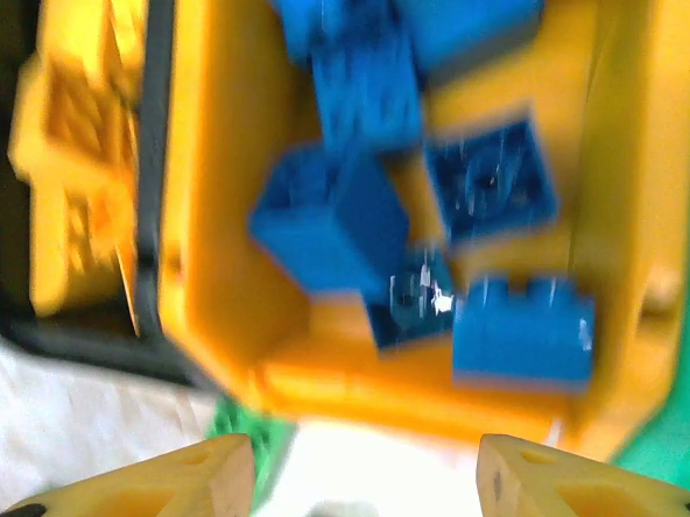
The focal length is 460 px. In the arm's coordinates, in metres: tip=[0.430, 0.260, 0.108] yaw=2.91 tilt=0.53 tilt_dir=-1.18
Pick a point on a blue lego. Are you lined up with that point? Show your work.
Blue lego: pixel (330, 220)
Going straight down, the gripper lands at: (416, 396)
Offset right in the picture ≈ -0.018 m
Offset up in the picture ≈ 0.052 m
Picture right, in the arm's axes = (cos(yaw), sin(yaw)) = (cos(2.91), sin(2.91)) = (-0.973, 0.230)
Picture up, in the arm's axes = (-sin(yaw), cos(yaw)) = (-0.230, -0.973)
Move = offset right × picture right + offset up × picture up = -0.018 × (-0.973, 0.230) + 0.052 × (-0.230, -0.973) = (0.006, -0.055) m
Goal = tip + move = (0.430, 0.260) + (0.006, -0.055) = (0.436, 0.205) m
Length of the move = √(0.006² + (-0.055)²) = 0.055 m
Lined up (within 0.02 m)? 0.055 ≥ 0.02, so no
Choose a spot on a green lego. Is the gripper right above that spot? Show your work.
Green lego: pixel (270, 433)
Going straight down, the gripper lands at: (416, 396)
Offset right in the picture ≈ -0.065 m
Offset up in the picture ≈ -0.028 m
Picture right, in the arm's axes = (cos(yaw), sin(yaw)) = (cos(2.91), sin(2.91)) = (-0.973, 0.230)
Picture up, in the arm's axes = (-sin(yaw), cos(yaw)) = (-0.230, -0.973)
Move = offset right × picture right + offset up × picture up = -0.065 × (-0.973, 0.230) + (-0.028) × (-0.230, -0.973) = (0.070, 0.012) m
Goal = tip + move = (0.430, 0.260) + (0.070, 0.012) = (0.500, 0.272) m
Length of the move = √(0.070² + 0.012²) = 0.071 m
Lined up (within 0.02 m)? 0.071 ≥ 0.02, so no
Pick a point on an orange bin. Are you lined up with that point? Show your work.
Orange bin: pixel (610, 76)
Going straight down, the gripper lands at: (416, 396)
Offset right in the picture ≈ 0.053 m
Offset up in the picture ≈ 0.090 m
Picture right, in the arm's axes = (cos(yaw), sin(yaw)) = (cos(2.91), sin(2.91)) = (-0.973, 0.230)
Picture up, in the arm's axes = (-sin(yaw), cos(yaw)) = (-0.230, -0.973)
Move = offset right × picture right + offset up × picture up = 0.053 × (-0.973, 0.230) + 0.090 × (-0.230, -0.973) = (-0.072, -0.075) m
Goal = tip + move = (0.430, 0.260) + (-0.072, -0.075) = (0.358, 0.185) m
Length of the move = √((-0.072)² + (-0.075)²) = 0.104 m
Lined up (within 0.02 m)? 0.104 ≥ 0.02, so no
